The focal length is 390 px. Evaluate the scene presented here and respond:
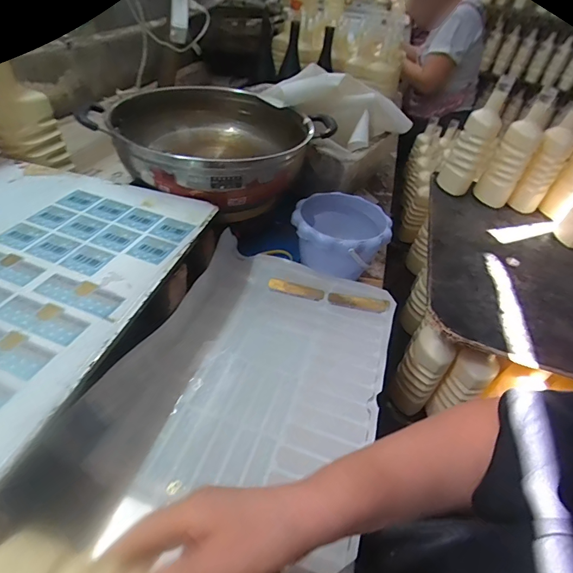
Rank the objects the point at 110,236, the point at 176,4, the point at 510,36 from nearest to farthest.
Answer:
the point at 110,236 → the point at 176,4 → the point at 510,36

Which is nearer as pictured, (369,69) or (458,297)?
(458,297)

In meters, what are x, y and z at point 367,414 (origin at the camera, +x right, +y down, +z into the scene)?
(0.102, 0.161, 0.490)

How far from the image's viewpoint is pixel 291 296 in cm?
63.1

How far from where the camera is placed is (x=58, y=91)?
103.5 cm

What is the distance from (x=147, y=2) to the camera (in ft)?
4.16

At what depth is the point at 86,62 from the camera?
3.663 feet

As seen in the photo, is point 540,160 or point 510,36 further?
point 510,36

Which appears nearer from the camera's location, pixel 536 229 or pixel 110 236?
pixel 110 236

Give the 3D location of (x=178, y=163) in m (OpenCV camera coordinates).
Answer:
(-0.150, -0.171, 0.541)

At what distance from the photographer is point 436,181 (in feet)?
3.20

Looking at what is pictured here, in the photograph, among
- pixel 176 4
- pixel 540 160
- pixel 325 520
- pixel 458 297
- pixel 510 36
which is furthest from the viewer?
pixel 510 36

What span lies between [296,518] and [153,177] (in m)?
0.48

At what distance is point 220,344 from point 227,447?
14.9cm

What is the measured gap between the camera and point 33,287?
0.42 m

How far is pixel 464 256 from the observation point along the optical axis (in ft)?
2.43

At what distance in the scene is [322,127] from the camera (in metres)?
0.66

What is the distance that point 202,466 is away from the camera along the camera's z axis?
0.43 meters

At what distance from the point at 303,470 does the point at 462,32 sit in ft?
5.11

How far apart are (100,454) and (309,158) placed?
0.62 metres

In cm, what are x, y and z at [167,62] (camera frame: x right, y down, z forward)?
(-33.9, -63.8, 110.6)

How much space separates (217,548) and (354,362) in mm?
344

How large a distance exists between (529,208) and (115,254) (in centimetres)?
94.3
